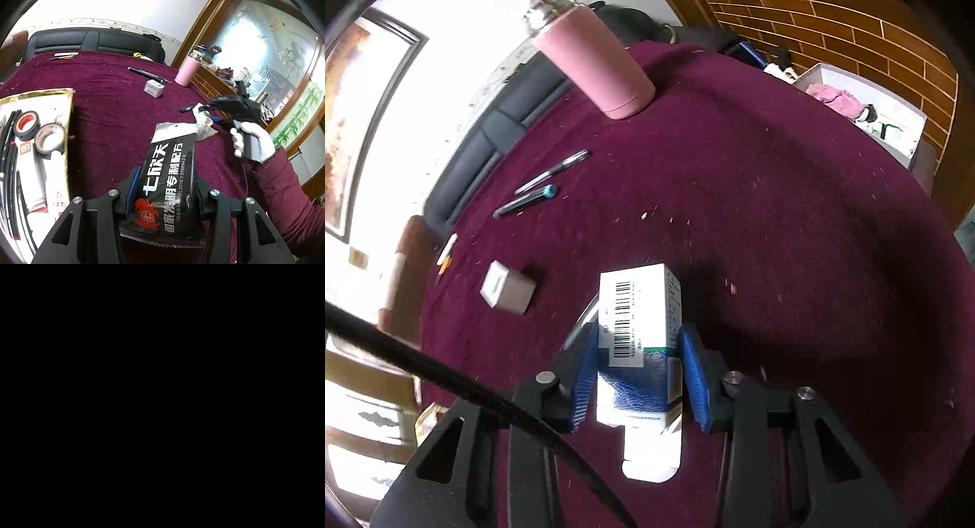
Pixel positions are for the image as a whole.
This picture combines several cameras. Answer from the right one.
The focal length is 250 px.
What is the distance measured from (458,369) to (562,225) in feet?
0.938

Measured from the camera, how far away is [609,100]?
0.733ft

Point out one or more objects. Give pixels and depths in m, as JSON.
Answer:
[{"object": "white-and-blue cardboard carton", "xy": [638, 345], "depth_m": 0.108}]

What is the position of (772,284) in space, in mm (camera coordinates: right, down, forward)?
(69, 9, 114)

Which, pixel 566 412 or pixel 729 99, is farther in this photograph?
pixel 729 99

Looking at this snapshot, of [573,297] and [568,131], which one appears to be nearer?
[573,297]

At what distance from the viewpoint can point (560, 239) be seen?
0.226 m

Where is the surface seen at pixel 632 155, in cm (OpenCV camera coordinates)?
(-0.4, -10.3, 21.3)

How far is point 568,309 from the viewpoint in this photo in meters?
0.191

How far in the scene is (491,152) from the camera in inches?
42.68

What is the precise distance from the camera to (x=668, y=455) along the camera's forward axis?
0.103m

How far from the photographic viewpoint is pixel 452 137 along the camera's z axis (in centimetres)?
107.9

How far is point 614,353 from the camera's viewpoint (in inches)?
4.36

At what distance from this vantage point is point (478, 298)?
11.85 inches

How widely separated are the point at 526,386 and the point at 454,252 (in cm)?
56.0

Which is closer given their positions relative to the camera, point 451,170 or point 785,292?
point 785,292

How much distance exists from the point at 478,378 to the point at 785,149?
38.4cm

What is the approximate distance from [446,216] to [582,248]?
1.583m
